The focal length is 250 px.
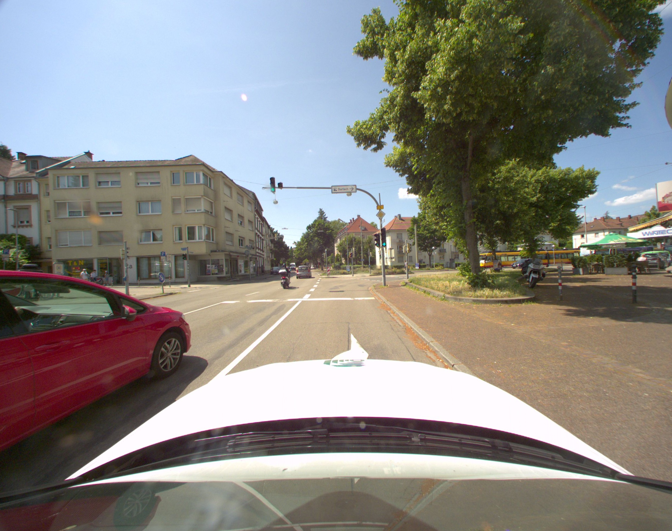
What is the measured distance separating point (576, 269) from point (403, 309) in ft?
62.1

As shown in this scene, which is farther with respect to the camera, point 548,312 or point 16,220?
point 16,220

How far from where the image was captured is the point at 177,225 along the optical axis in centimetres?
2605

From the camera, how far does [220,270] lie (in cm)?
2810

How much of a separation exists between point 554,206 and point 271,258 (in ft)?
185

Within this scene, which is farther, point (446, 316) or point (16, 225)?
point (16, 225)

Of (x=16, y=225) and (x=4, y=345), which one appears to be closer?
(x=4, y=345)

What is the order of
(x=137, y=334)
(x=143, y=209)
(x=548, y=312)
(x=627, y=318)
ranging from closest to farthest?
(x=137, y=334) < (x=627, y=318) < (x=548, y=312) < (x=143, y=209)

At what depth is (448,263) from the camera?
54067 mm

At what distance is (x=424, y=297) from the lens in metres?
9.67

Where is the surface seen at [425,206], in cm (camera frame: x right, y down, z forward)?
(646, -433, 1916)

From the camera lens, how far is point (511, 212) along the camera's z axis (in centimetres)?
1427

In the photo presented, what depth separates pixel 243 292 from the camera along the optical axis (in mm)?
14765

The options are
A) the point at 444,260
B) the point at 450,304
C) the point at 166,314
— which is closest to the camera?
the point at 166,314

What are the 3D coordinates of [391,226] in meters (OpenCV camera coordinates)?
(12.75, -9.38, 63.52)

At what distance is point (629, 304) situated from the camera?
6.58m

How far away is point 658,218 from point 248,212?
3970 cm

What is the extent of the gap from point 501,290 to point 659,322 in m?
3.92

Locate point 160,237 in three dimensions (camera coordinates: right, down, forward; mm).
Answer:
(-18840, -2720, 26251)

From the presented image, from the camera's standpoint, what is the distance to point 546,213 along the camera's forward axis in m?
24.8

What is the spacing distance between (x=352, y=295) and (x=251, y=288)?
821 centimetres

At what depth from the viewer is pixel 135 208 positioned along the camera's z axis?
2591cm

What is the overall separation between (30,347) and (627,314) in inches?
372
